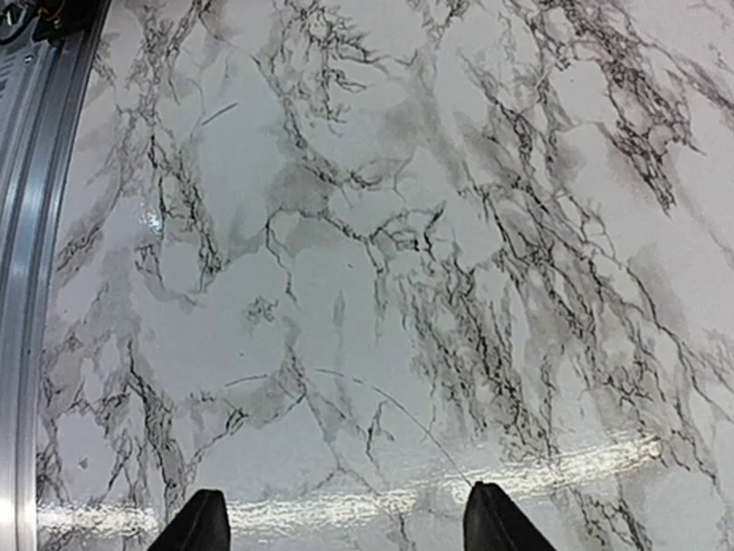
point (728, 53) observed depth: 33 cm.
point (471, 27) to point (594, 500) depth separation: 13 cm.
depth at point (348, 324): 28 cm.
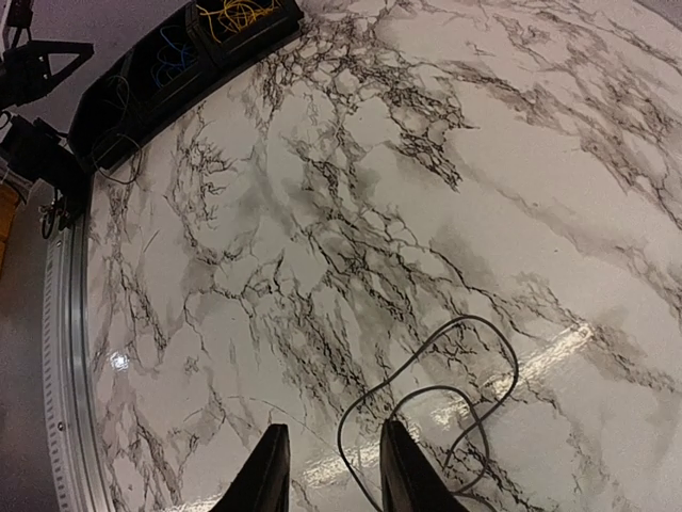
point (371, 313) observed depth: 23 cm.
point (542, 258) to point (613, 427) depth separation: 5 cm.
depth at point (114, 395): 29 cm.
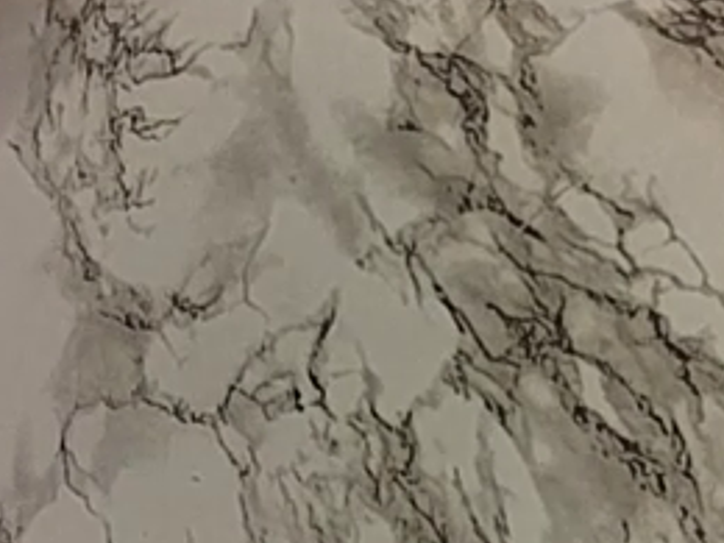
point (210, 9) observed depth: 35 cm.
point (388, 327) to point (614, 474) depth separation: 4 cm.
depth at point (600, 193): 24 cm.
